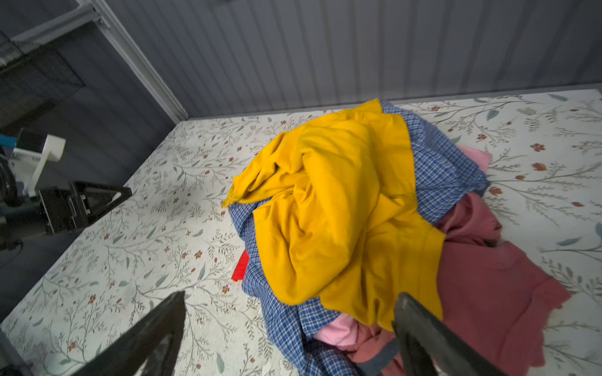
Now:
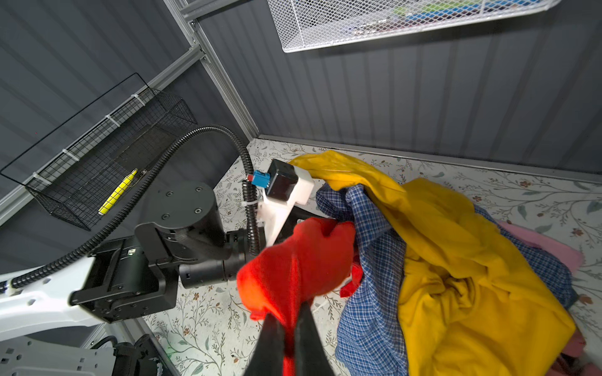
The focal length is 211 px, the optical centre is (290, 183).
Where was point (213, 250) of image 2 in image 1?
moved
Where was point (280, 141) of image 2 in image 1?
[208, 119]
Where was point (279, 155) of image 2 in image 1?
[207, 131]
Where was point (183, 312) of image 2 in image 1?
[71, 323]
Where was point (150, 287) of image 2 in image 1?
moved
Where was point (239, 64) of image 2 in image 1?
[145, 26]
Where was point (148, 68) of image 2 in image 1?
[11, 20]
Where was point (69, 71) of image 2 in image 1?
out of view
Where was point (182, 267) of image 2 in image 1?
moved
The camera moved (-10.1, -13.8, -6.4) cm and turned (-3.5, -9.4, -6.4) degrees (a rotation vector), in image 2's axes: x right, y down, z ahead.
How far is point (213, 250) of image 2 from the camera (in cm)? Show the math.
Match in image 1: it moved, so can't triangulate
Depth ≈ 21.9 cm
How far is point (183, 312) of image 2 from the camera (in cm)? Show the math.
Match in image 1: (71, 323)
Lens distortion: small, but non-square pixels can throw off triangulation
Depth ≈ 57.5 cm
